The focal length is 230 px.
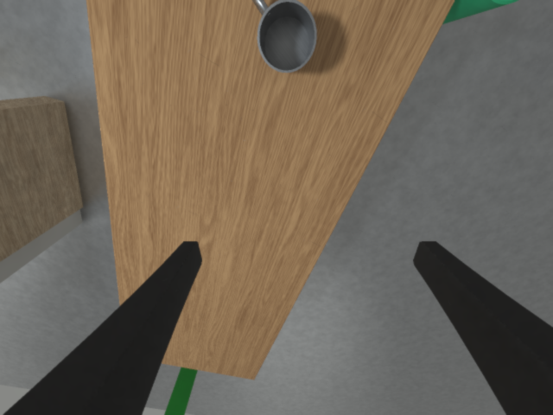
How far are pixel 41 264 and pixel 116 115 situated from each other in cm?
212.5

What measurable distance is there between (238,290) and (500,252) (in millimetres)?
1875

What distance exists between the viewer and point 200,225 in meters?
0.586

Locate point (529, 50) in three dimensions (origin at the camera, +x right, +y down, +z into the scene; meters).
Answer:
(1.102, -0.684, 0.985)

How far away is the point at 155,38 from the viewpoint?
387mm

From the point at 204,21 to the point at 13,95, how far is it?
1479 mm

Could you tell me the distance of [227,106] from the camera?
0.438 metres

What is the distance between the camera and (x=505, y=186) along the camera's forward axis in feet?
4.299

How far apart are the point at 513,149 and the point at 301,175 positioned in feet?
4.636

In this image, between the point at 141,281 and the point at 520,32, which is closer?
the point at 141,281

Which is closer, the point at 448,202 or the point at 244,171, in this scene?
the point at 244,171

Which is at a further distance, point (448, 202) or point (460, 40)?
point (448, 202)

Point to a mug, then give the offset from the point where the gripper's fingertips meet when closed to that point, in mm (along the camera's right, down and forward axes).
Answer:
[286, 35], offset (2, -307, 264)

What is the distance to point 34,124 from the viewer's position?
1.040 meters

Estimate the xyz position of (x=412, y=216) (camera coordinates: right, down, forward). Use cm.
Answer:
(86.6, 5.8, 143.7)

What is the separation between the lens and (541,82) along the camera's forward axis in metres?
1.044

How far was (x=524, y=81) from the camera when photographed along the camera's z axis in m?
1.044

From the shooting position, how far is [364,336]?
2132 millimetres
